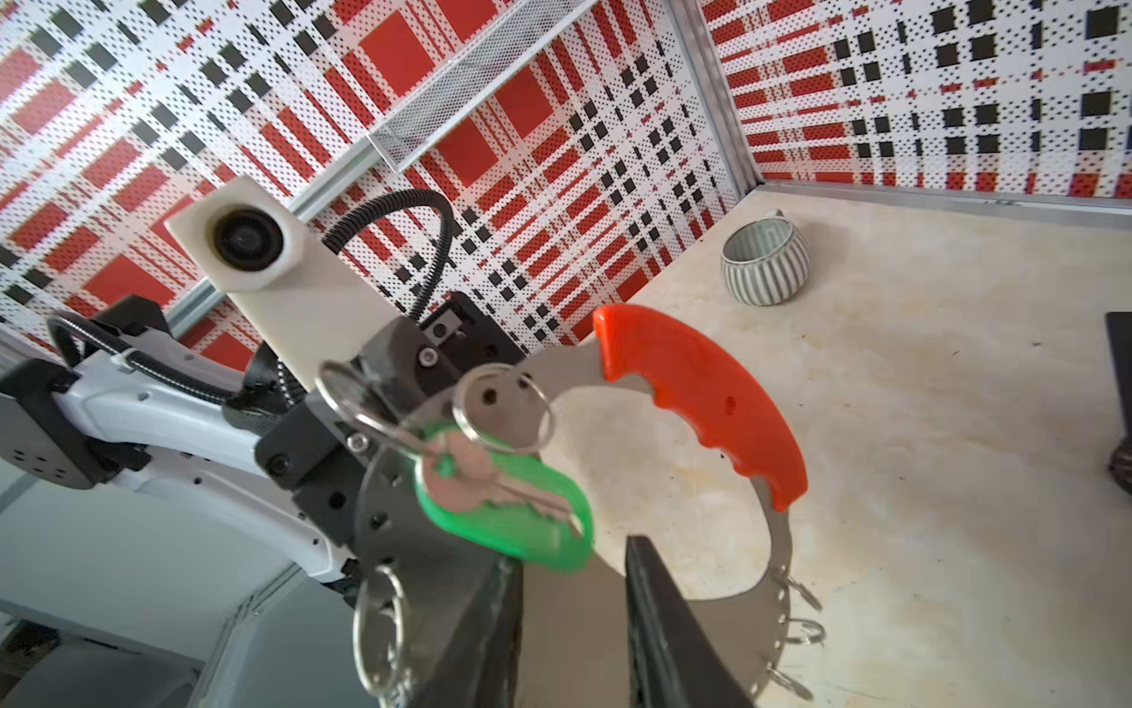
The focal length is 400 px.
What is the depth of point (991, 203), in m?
0.435
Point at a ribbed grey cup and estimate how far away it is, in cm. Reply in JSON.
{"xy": [764, 261], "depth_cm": 46.7}
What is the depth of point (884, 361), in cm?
38.6
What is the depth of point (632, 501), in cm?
44.6
